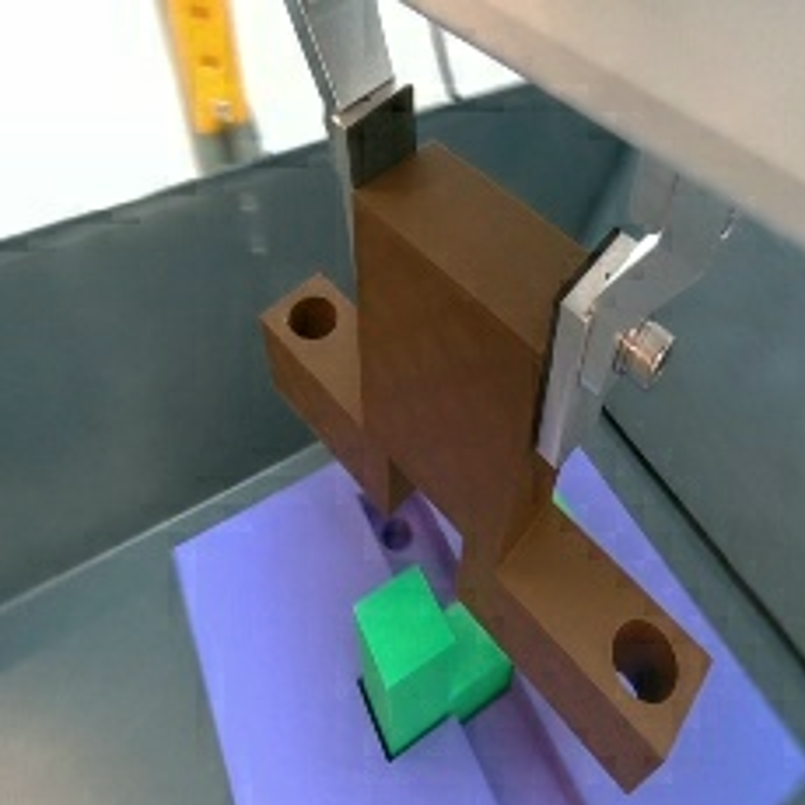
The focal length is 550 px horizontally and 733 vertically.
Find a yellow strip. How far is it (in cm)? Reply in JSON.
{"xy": [211, 71], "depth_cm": 32.1}
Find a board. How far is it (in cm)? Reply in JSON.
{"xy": [281, 687], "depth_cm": 25.5}
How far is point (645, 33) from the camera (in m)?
0.068
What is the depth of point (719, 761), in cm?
24.6
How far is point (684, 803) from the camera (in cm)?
23.7
